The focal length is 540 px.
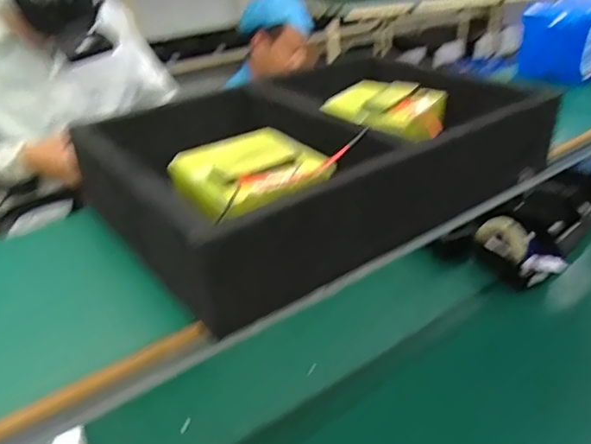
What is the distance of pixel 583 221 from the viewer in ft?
5.011

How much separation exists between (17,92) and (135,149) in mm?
598

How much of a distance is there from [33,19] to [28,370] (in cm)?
60.6

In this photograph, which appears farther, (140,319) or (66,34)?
(66,34)

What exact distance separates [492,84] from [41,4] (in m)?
0.756

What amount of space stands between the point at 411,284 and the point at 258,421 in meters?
0.475

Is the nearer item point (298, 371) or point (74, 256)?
point (74, 256)

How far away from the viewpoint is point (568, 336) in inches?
52.44

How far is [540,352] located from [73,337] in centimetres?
106.7

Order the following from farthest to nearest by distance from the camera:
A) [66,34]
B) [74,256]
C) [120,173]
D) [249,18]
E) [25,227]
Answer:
[249,18]
[25,227]
[66,34]
[74,256]
[120,173]

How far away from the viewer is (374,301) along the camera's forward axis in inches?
47.04

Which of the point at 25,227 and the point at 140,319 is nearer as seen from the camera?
the point at 140,319

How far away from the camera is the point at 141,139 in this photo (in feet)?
2.284

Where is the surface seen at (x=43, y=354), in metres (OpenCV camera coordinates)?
(-0.368, 0.193, 0.783)

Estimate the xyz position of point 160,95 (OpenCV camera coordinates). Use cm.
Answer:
(-35.2, -32.8, 139.7)

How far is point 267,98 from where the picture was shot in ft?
2.498

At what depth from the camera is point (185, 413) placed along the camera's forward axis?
39.57 inches

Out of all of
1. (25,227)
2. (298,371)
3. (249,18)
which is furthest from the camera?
(249,18)

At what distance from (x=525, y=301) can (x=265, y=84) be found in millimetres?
919

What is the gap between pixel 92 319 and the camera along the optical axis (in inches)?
32.76

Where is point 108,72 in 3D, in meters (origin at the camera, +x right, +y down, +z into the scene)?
(-0.435, -0.348, 1.247)

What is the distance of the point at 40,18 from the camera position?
0.941 meters

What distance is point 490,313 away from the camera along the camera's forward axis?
1331 millimetres
